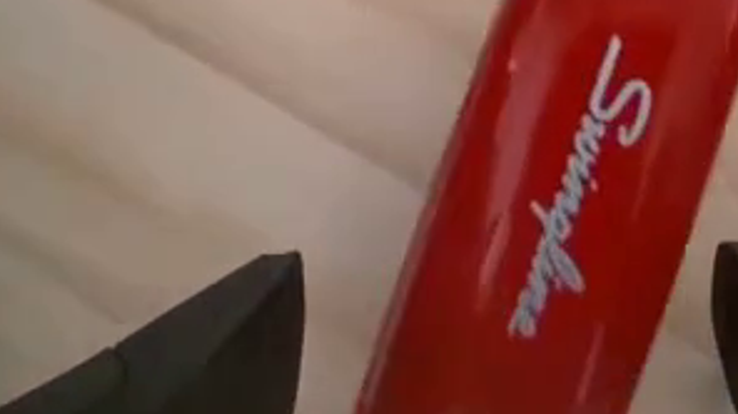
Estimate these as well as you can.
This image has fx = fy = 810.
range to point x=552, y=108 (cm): 9.1
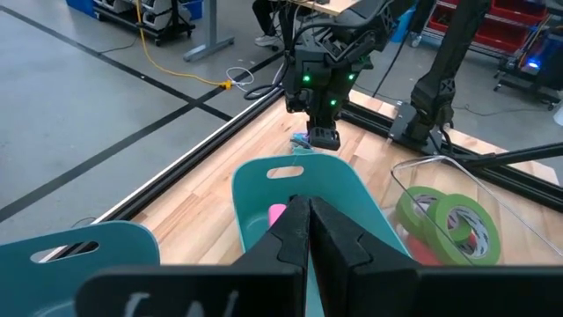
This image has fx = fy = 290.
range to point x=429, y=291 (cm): 3.6
